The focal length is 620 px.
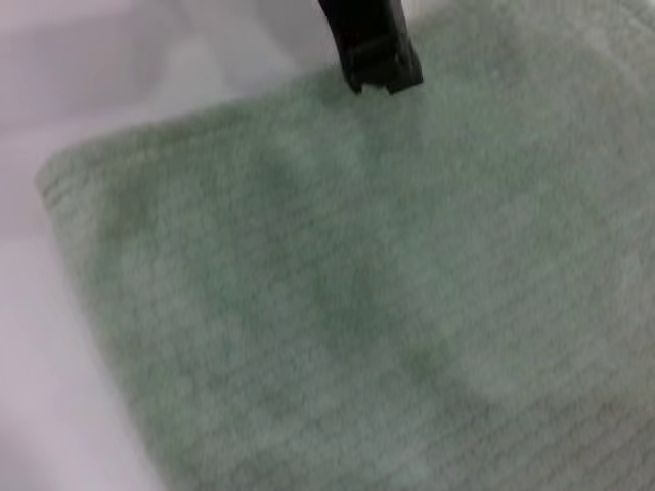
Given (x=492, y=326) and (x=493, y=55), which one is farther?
(x=493, y=55)

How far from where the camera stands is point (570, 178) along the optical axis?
0.33 m

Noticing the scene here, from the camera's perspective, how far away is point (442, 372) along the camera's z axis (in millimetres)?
286

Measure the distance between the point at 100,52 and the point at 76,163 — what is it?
71 millimetres

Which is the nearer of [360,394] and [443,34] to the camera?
[360,394]

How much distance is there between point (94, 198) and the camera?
0.935 ft

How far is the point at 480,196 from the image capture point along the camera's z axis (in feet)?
1.06

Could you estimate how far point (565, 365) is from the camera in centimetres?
29.6

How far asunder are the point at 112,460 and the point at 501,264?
19.9 centimetres

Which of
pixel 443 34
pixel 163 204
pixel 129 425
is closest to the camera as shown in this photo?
pixel 129 425

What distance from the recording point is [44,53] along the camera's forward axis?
31.9cm

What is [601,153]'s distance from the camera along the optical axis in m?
0.34

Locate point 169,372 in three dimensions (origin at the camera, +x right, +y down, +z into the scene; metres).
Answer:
(-0.071, 0.054, 0.268)

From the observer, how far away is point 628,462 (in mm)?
284

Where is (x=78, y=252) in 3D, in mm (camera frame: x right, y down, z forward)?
(-115, 2, 281)

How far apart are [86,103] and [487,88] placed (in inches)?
8.37

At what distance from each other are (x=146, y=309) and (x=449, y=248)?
147 mm

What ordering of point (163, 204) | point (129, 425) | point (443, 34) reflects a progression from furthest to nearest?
point (443, 34), point (163, 204), point (129, 425)

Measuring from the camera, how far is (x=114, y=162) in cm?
29.2

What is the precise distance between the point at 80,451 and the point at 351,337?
0.12 m

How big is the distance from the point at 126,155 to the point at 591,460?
25.5 cm

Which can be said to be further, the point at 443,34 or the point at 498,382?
the point at 443,34

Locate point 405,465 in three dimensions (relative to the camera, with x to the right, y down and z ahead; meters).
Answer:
(0.031, 0.095, 0.269)
